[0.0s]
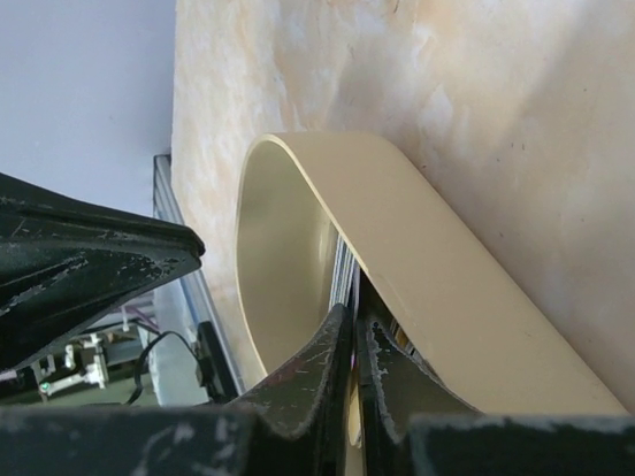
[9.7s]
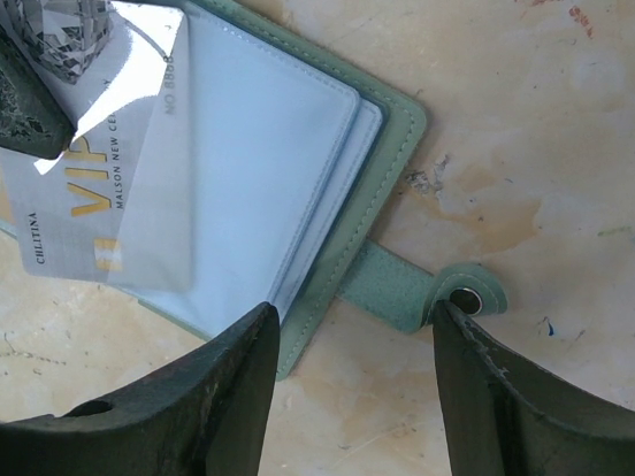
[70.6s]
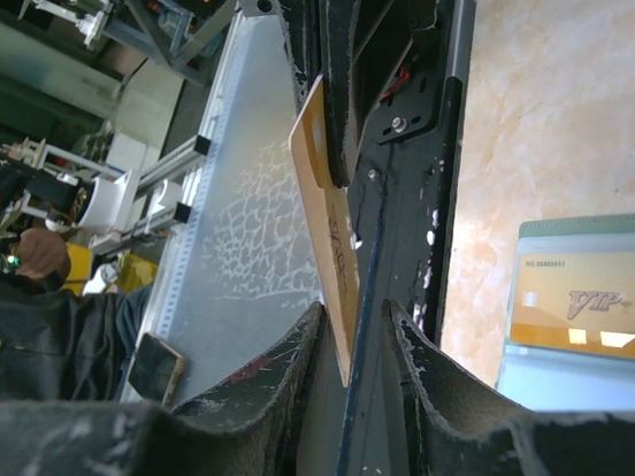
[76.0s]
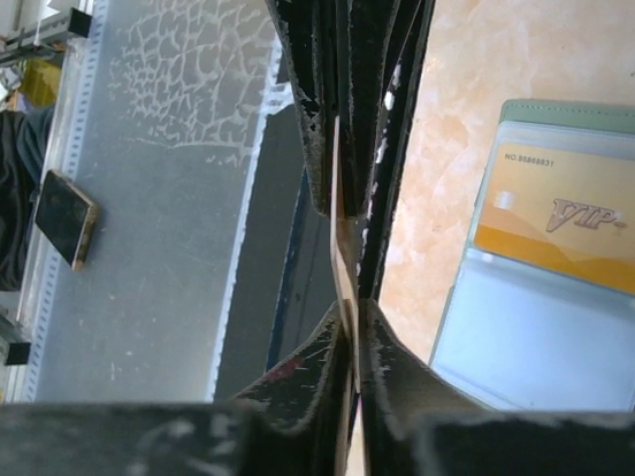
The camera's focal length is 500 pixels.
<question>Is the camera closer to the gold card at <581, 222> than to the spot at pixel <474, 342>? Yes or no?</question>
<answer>Yes</answer>
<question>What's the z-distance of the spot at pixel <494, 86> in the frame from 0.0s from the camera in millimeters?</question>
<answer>128 millimeters from the camera.</answer>
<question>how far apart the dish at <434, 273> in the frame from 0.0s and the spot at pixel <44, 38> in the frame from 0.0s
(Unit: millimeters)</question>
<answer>455 millimeters</answer>
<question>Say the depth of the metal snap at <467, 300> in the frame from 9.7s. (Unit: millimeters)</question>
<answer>It's about 143 millimeters away.</answer>
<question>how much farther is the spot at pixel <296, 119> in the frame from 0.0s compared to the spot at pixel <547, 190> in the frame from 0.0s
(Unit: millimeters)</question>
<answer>Estimated 123 millimeters.</answer>
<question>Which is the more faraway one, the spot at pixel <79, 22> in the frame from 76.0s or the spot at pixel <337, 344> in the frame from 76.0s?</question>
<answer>The spot at pixel <79, 22> in the frame from 76.0s.</answer>
